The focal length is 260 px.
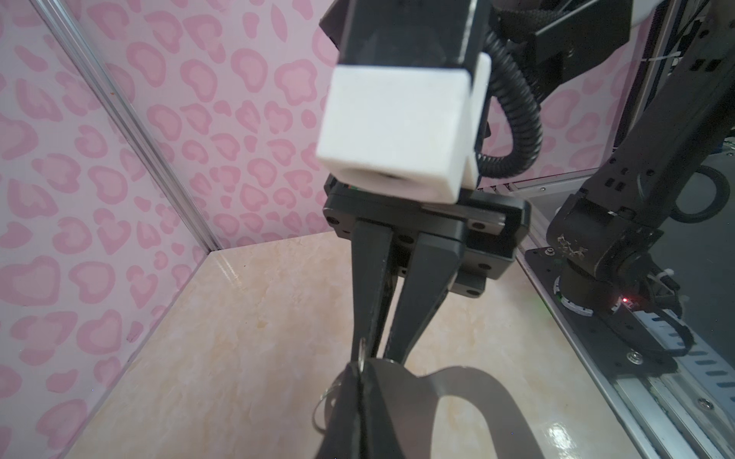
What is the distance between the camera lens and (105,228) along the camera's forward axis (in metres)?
0.494

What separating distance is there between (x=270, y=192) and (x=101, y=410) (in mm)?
477

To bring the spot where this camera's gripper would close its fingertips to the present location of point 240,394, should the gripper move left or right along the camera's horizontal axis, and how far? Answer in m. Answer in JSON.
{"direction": "left", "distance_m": 0.168}

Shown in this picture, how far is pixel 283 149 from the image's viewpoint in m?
0.600

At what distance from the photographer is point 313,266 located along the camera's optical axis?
55.7 centimetres

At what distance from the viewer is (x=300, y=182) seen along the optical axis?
0.645 metres

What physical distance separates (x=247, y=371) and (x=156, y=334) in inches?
9.82

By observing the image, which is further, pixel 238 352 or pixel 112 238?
pixel 112 238

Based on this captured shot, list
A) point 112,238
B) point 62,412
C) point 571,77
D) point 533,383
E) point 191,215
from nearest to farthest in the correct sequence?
1. point 571,77
2. point 533,383
3. point 62,412
4. point 112,238
5. point 191,215

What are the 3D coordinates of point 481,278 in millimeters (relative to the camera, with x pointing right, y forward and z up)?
(74, 152, -27)

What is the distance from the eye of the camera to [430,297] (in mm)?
111

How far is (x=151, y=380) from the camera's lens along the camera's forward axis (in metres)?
0.430

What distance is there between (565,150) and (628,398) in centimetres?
48.0

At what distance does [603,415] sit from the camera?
0.882 ft

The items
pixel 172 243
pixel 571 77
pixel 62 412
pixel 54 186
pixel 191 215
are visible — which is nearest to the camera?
pixel 571 77

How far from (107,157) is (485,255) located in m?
0.698

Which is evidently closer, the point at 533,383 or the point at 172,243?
the point at 533,383

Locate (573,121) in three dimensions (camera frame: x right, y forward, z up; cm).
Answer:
(45.2, 53.7, 21.0)

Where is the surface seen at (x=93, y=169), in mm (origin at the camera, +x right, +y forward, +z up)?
(-500, 489, 106)

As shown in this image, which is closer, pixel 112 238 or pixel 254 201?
pixel 112 238

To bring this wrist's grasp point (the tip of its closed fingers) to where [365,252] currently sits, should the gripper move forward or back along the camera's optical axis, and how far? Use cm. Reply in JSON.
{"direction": "forward", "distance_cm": 2.9}

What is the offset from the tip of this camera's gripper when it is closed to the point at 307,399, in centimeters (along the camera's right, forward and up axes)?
(-6.6, 25.5, -16.5)

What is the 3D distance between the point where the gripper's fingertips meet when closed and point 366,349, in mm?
21

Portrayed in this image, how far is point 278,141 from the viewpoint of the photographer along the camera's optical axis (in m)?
0.591

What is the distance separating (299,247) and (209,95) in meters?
0.357

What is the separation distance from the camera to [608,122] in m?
0.534

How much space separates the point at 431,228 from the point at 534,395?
30.4 centimetres
